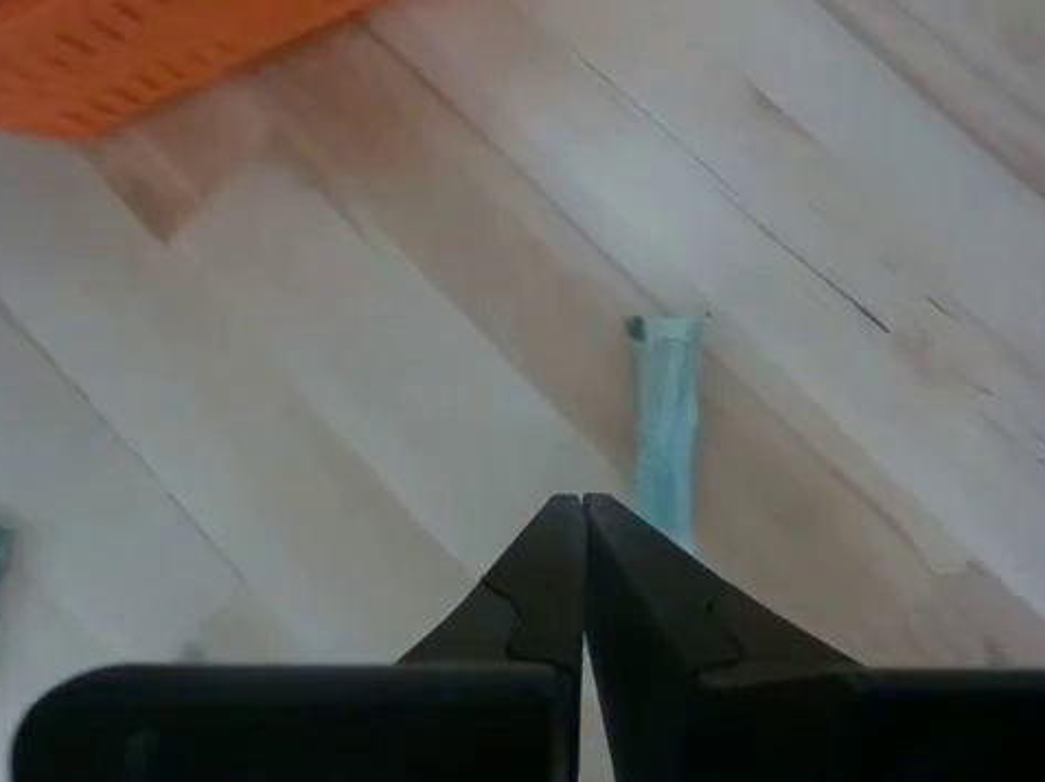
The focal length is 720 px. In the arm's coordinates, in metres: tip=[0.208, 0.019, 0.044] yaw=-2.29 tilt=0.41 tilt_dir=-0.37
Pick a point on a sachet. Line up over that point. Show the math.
Sachet: at (662, 417)
Spot straight below the gripper: (596, 483)
Gap right in the picture ≈ 0.015 m
Gap up in the picture ≈ 0.016 m
Picture right, in the arm's axes = (cos(yaw), sin(yaw)) = (cos(-2.29), sin(-2.29)) = (-0.659, -0.752)
Picture up, in the arm's axes = (-sin(yaw), cos(yaw)) = (0.752, -0.659)
Move = gap right × picture right + gap up × picture up = 0.015 × (-0.659, -0.752) + 0.016 × (0.752, -0.659) = (0.002, -0.022) m
Target = tip + move = (0.208, 0.019) + (0.002, -0.022) = (0.210, -0.003) m
Length of the move = √(0.002² + (-0.022)²) = 0.022 m
Already lined up (within 0.02 m)? 0.022 ≥ 0.02, so no
